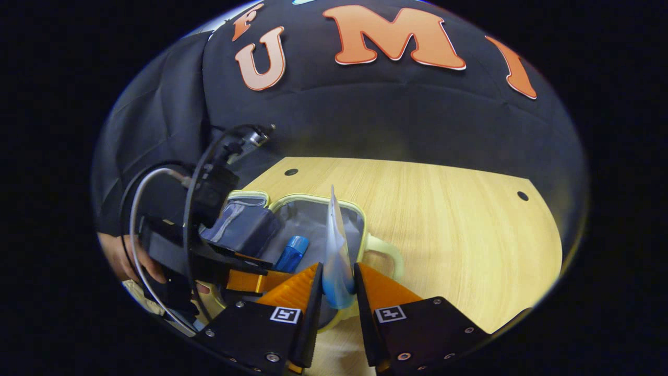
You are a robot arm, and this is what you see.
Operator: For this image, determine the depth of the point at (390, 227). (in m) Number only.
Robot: 0.34
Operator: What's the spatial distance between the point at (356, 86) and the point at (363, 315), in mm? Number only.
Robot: 529
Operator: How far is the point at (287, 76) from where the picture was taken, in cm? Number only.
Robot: 41
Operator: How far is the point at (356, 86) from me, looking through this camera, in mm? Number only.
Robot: 386
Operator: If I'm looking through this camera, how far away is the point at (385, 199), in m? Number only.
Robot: 0.42
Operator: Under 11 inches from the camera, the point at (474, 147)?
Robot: No
